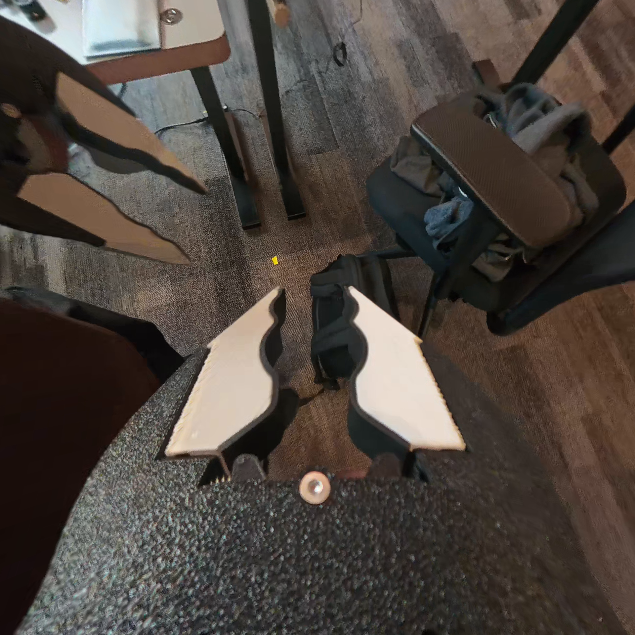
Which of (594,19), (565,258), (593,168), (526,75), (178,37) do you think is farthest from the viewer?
(594,19)

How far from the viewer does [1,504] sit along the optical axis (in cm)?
14.6

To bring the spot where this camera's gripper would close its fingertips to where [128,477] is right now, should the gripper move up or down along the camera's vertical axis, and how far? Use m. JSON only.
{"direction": "down", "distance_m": 0.048}

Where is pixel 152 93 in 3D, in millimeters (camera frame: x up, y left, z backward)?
(1021, 750, -1212)

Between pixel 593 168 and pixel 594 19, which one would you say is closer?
pixel 593 168

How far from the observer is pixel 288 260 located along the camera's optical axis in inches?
41.76

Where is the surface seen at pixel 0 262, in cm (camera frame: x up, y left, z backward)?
(21.3, 123.4, -103.7)

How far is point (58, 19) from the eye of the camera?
1.350 ft

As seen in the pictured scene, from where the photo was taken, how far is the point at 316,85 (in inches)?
48.69

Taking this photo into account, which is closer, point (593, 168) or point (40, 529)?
point (40, 529)

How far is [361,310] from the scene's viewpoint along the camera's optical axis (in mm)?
115

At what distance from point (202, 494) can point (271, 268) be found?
3.413 feet

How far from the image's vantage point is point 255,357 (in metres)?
0.089

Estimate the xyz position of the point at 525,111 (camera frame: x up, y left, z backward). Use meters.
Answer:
(0.363, -0.366, -0.469)

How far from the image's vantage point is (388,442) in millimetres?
66

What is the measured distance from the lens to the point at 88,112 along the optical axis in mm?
158

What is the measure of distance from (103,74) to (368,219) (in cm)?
87.6

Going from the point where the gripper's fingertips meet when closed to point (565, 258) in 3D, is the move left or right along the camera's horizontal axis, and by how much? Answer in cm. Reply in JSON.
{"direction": "right", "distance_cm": 52.5}

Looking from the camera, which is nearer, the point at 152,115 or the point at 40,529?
the point at 40,529

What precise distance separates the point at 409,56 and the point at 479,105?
112.7 cm

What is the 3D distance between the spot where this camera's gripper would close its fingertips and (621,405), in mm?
1395

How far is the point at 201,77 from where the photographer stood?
0.742 m

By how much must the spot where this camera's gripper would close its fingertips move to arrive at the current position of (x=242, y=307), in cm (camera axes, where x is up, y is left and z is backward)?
(2.5, 28.6, -86.6)

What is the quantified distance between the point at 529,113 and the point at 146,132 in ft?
1.813

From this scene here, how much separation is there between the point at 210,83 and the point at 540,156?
0.850m

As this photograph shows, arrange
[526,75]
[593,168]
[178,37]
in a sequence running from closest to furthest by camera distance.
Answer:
1. [178,37]
2. [593,168]
3. [526,75]

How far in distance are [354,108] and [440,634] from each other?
5.085 feet
